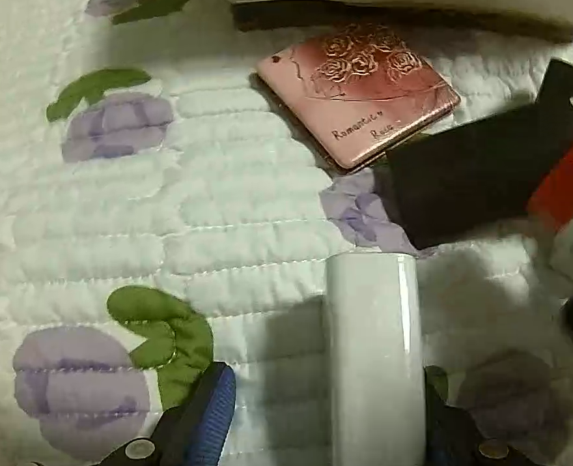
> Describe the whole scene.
Several objects lie on a pale quilted cloth with a printed floral pattern. A glossy white object stands out near the bottom, with a pink rose-decorated case and a flat dark piece further back. Dark gripper fingers show at the bottom edge, and something red and white is partly in view on the right.
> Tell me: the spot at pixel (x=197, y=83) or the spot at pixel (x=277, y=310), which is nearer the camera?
The spot at pixel (x=277, y=310).
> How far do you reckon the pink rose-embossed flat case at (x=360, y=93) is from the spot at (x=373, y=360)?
4.5 inches.
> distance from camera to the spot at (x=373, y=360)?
3.5 inches.
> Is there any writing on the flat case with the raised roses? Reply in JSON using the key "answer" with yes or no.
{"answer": "yes"}
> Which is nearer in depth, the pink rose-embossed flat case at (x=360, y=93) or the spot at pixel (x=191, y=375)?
The spot at pixel (x=191, y=375).
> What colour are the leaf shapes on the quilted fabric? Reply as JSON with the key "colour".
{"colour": "green"}
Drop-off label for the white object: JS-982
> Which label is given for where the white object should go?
The white object should go to JS-982.
